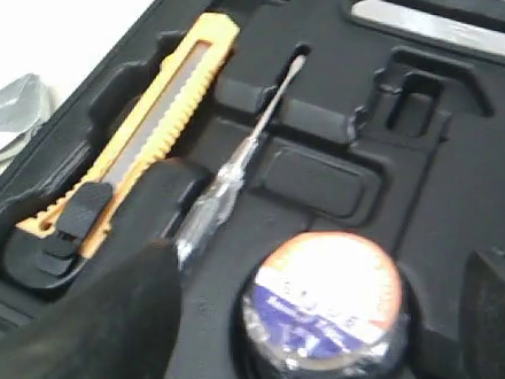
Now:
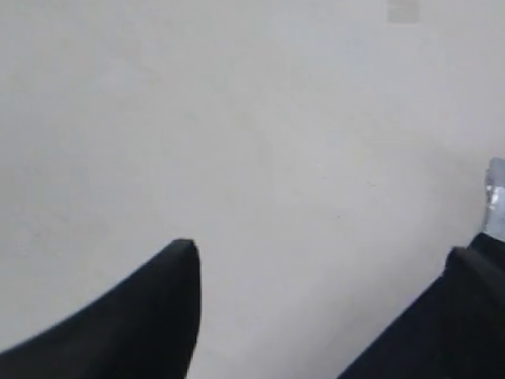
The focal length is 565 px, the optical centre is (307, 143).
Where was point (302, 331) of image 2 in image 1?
out of view
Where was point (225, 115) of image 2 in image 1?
out of view
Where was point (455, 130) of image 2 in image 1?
out of view
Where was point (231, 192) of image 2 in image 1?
out of view
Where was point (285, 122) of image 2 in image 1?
out of view
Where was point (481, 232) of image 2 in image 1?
out of view
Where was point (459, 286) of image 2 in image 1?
on the gripper
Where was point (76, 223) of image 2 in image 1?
out of view
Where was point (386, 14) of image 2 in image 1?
out of view
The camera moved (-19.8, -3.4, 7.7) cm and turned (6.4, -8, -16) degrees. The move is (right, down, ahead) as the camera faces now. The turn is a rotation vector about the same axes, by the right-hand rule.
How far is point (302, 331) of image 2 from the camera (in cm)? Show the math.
Same point in image 1: out of view, so can't triangulate
Estimated depth ≈ 17.8 cm
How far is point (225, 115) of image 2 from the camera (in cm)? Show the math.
Same point in image 1: out of view, so can't triangulate
Estimated depth ≈ 24.0 cm
